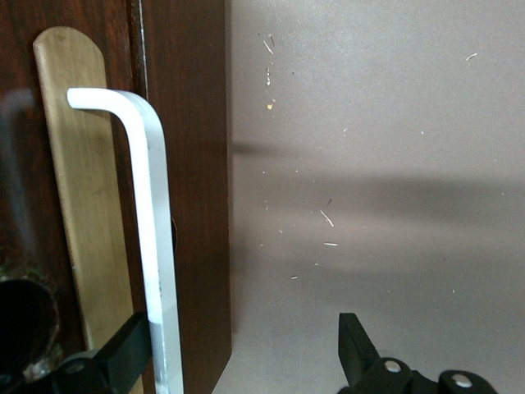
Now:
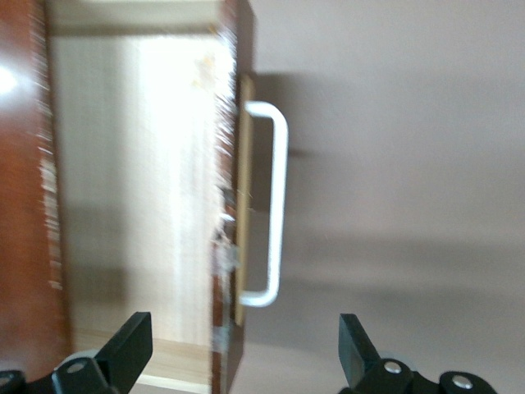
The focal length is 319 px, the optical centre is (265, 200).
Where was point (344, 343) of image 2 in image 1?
on the gripper
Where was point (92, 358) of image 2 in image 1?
on the gripper
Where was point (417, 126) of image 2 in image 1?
out of view
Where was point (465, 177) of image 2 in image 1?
out of view
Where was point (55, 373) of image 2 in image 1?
on the gripper
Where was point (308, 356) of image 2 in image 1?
out of view
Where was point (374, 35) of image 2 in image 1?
out of view
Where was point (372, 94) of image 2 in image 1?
out of view
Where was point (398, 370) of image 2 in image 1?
on the gripper
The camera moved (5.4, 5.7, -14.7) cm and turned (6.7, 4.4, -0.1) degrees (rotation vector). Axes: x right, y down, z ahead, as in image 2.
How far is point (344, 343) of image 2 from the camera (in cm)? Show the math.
Match in image 1: it moves with the camera, so can't triangulate
Estimated depth ≈ 13.5 cm
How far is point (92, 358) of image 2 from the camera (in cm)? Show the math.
Match in image 1: it moves with the camera, so can't triangulate
Estimated depth ≈ 11.6 cm
